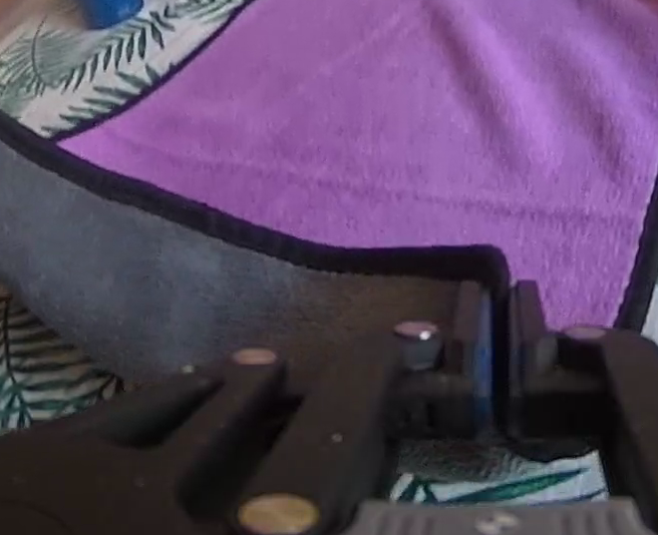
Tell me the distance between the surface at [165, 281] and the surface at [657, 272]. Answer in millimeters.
154
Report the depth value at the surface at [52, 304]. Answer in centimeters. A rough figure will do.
21
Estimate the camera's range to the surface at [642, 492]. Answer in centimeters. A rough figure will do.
6
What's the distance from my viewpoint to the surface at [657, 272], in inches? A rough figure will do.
9
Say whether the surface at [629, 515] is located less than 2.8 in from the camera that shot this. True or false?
true
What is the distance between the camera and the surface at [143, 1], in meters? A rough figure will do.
0.51
